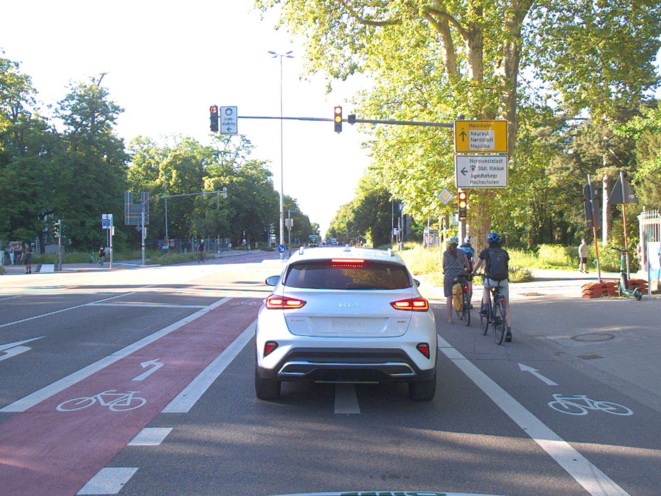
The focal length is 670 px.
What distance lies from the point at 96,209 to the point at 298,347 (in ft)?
201

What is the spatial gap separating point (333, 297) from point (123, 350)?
15.9 feet

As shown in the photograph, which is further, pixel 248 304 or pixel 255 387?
pixel 248 304

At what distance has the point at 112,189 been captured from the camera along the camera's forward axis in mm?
66526

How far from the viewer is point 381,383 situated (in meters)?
6.16

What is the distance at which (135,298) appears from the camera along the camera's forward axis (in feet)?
60.5

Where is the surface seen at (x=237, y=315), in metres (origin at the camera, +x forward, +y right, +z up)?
(14.53, -2.01, -1.38)

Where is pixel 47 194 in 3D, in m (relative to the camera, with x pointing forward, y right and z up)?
(65.70, -27.34, 4.95)

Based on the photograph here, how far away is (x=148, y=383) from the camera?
747cm

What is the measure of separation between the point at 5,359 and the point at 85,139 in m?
57.4

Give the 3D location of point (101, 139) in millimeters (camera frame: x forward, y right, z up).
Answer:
(63636, -21467, 9696)

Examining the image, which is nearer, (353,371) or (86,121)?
(353,371)

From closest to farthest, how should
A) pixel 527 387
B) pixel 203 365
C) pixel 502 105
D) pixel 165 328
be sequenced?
pixel 527 387
pixel 203 365
pixel 165 328
pixel 502 105

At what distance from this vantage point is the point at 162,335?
11.3 metres

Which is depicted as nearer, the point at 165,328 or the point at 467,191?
the point at 165,328

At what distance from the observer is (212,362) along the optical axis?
879 cm

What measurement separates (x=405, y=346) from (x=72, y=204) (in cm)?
6336

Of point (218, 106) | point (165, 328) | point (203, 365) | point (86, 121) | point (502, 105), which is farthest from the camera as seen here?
point (86, 121)

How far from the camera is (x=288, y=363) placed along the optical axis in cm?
609

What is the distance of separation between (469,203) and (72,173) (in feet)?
149

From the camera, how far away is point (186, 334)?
1136cm

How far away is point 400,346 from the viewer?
6106mm

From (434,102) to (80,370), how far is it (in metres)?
18.4
